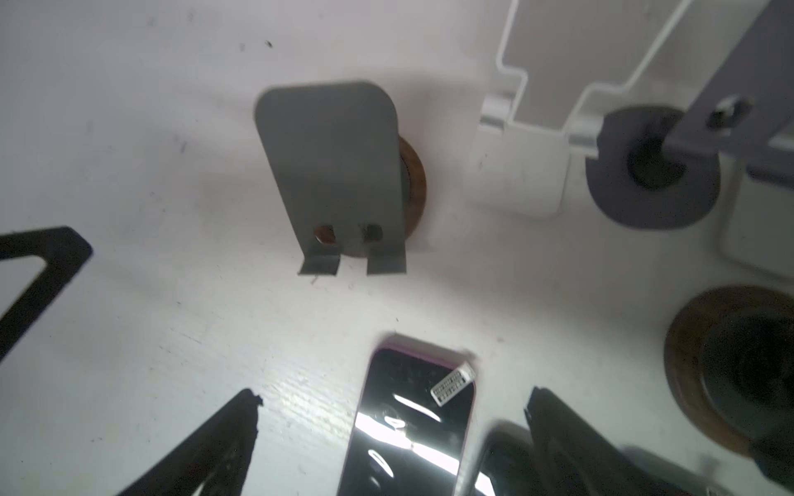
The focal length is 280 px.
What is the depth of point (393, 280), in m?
0.203
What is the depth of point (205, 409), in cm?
20.7
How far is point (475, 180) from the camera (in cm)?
20.4
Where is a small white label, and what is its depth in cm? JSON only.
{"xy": [459, 379], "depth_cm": 18.2}
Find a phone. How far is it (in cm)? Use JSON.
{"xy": [409, 435], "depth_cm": 18.8}
